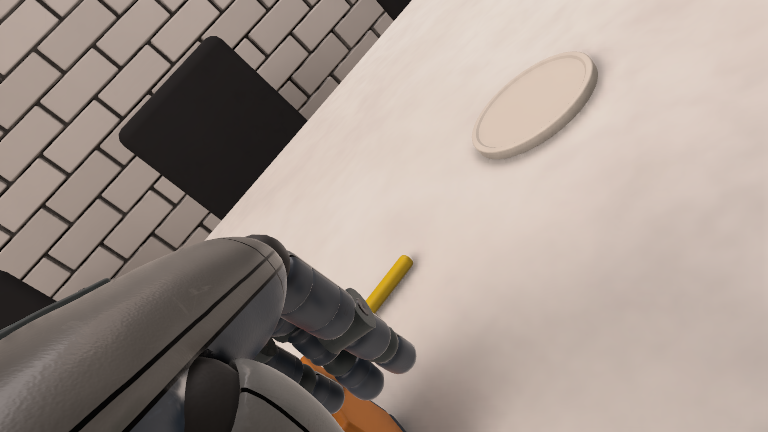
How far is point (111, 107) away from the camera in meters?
2.05

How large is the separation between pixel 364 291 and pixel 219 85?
1.45 metres

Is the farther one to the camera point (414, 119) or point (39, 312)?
point (414, 119)

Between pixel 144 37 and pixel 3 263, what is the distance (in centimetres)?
105.3

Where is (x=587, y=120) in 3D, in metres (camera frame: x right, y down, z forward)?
(0.145, -0.068, 0.359)

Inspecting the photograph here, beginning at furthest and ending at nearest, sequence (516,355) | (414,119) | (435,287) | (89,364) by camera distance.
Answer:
(414,119), (435,287), (516,355), (89,364)

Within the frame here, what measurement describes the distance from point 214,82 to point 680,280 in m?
1.67

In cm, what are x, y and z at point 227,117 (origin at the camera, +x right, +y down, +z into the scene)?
(-53.2, -33.5, 170.8)

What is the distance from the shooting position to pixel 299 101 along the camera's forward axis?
2347 millimetres

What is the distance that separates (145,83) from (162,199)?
1.596 feet

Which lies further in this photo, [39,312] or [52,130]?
[52,130]

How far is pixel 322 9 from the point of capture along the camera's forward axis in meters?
2.32

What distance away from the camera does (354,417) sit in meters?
0.22

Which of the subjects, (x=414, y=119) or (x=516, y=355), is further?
(x=414, y=119)

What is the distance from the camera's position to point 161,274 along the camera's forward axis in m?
0.09

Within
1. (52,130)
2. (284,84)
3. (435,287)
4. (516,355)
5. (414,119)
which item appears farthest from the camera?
(284,84)

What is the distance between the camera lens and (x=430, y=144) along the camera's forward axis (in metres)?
0.53

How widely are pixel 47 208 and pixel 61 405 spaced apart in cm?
237.5

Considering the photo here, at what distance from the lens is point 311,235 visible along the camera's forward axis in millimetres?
600

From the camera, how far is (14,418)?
54 millimetres

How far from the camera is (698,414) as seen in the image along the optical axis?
0.621 feet

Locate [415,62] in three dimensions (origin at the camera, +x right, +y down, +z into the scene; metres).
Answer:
(0.048, -0.234, 0.767)

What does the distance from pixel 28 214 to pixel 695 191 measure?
2327 millimetres
